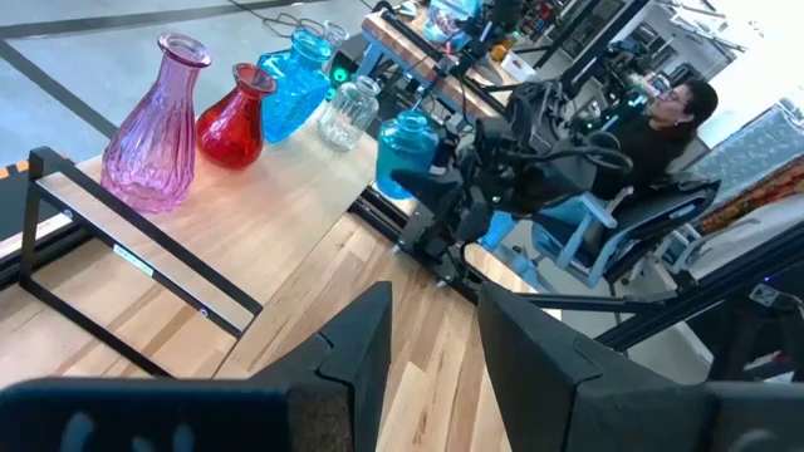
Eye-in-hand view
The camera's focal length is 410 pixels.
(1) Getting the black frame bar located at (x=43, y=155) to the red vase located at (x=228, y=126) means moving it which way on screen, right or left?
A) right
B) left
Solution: A
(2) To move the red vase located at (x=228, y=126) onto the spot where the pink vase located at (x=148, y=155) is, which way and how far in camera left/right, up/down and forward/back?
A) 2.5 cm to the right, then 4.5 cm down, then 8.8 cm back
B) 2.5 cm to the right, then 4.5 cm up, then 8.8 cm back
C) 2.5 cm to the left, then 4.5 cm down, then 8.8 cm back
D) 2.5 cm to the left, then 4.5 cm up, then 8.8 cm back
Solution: C
